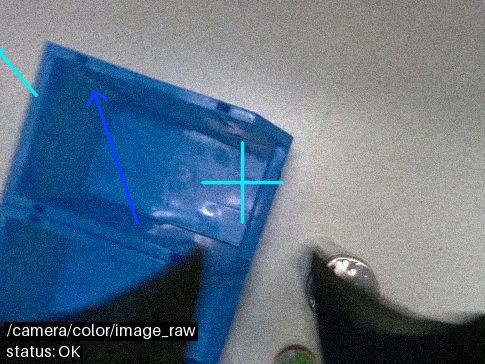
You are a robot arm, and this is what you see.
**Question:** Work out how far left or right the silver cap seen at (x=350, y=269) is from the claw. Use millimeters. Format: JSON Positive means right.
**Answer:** {"right_mm": 70}

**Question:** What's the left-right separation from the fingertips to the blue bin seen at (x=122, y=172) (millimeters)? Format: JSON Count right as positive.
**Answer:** {"right_mm": -176}

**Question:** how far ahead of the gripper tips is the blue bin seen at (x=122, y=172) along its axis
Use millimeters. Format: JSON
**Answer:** {"answer_mm": 219}

